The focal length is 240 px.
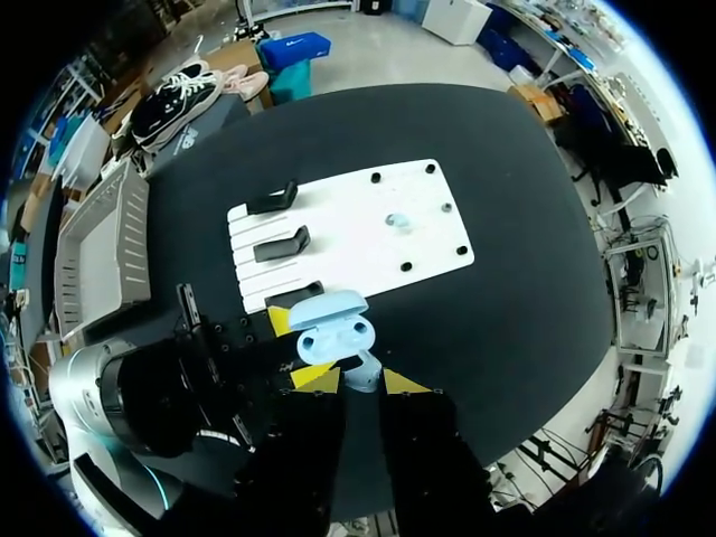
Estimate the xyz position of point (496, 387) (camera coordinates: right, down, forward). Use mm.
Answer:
(202, 162, 290)

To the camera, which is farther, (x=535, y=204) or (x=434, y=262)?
(x=535, y=204)

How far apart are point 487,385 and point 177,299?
0.47 m

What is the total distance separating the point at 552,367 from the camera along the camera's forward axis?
302 mm

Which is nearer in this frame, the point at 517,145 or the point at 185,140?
the point at 517,145

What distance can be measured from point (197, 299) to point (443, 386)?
0.35 m

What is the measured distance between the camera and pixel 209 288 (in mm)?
266

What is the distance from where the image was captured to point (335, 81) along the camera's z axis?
1.13 meters

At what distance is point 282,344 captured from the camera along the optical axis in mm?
148

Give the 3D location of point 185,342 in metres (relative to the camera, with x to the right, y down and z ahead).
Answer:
(-0.122, 0.043, 0.125)

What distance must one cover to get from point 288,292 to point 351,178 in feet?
0.54

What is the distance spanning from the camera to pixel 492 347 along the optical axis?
29.4cm

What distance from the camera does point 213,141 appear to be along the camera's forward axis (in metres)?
0.28

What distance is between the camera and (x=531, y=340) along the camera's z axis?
30.1 cm

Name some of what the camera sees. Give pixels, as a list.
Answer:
- small pale blue earbud (361,369)

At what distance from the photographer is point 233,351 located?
0.14m

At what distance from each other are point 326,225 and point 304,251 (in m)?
0.04

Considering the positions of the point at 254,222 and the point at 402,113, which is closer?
the point at 254,222
